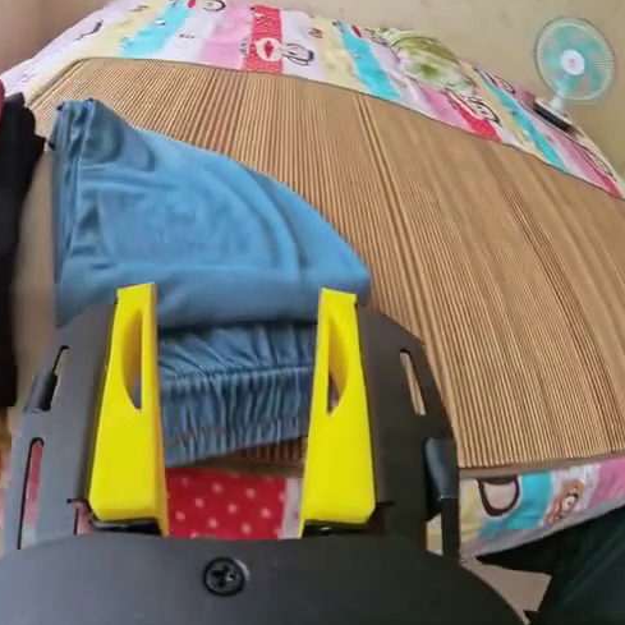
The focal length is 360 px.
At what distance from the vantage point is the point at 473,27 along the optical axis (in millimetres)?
1228

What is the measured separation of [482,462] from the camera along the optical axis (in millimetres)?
429

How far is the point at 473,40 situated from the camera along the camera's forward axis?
1275 millimetres

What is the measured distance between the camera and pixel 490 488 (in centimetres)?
43.6

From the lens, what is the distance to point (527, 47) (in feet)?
4.147

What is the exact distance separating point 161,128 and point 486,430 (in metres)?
0.704

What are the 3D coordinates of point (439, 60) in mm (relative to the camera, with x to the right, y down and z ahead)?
(512, -914, 1128)

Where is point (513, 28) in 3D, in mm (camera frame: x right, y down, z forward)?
(969, -1223, 1203)

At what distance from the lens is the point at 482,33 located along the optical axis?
124.6cm

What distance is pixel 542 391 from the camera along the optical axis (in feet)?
1.674

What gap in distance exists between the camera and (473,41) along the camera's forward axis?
1.280 m

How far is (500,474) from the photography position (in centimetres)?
44.3

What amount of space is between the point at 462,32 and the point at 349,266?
158.7cm

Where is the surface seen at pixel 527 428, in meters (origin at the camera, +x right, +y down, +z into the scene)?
(0.316, 0.166, 0.471)
